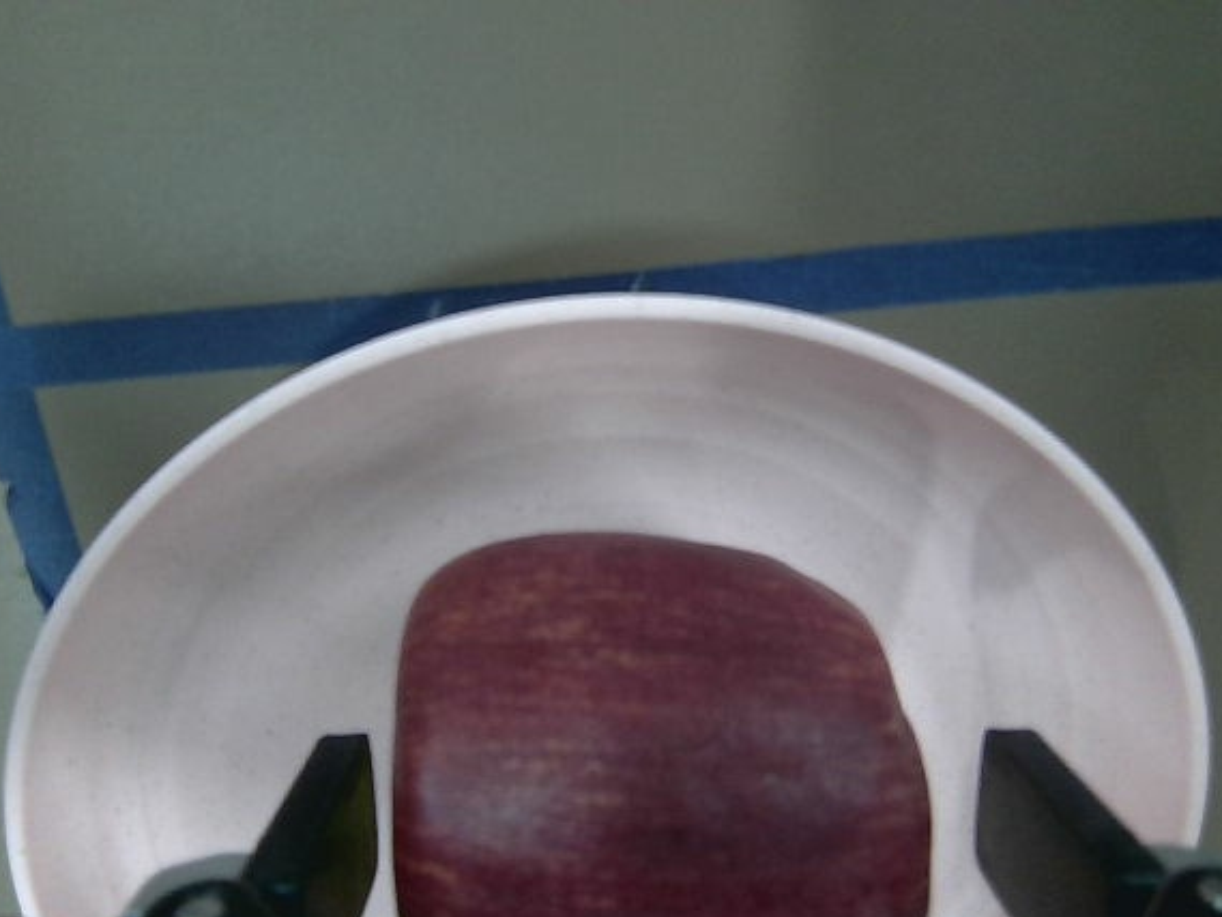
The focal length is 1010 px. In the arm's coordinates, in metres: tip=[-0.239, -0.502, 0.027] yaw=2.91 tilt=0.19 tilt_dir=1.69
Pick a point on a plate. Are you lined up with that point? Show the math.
Plate: at (224, 632)
Going straight down, the gripper lands at: (656, 663)
Offset right in the image ≈ -0.074 m
Offset up in the image ≈ 0.014 m
Image right, in the arm's axes = (cos(yaw), sin(yaw)) = (cos(2.91), sin(2.91)) = (-0.973, 0.230)
Image up, in the arm's axes = (-sin(yaw), cos(yaw)) = (-0.230, -0.973)
Move = offset right * image right + offset up * image up = -0.074 * (-0.973, 0.230) + 0.014 * (-0.230, -0.973) = (0.069, -0.031) m
New position = tip + move = (-0.239, -0.502) + (0.069, -0.031) = (-0.170, -0.533) m
Distance to move = sqrt(0.069^2 + (-0.031)^2) = 0.076 m
Lined up (within 0.02 m)? 0.076 >= 0.02, so no
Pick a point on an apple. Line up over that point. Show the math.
Apple: at (662, 821)
Going straight down, the gripper lands at: (656, 663)
Offset right in the image ≈ -0.007 m
Offset up in the image ≈ 0.024 m (measured parallel to the ground, though from here the point appears below the landing spot)
Image right, in the arm's axes = (cos(yaw), sin(yaw)) = (cos(2.91), sin(2.91)) = (-0.973, 0.230)
Image up, in the arm's axes = (-sin(yaw), cos(yaw)) = (-0.230, -0.973)
Move = offset right * image right + offset up * image up = -0.007 * (-0.973, 0.230) + 0.024 * (-0.230, -0.973) = (0.001, -0.025) m
New position = tip + move = (-0.239, -0.502) + (0.001, -0.025) = (-0.238, -0.527) m
Distance to move = sqrt(0.001^2 + (-0.025)^2) = 0.025 m
Lined up already (within 0.02 m)? 0.025 >= 0.02, so no
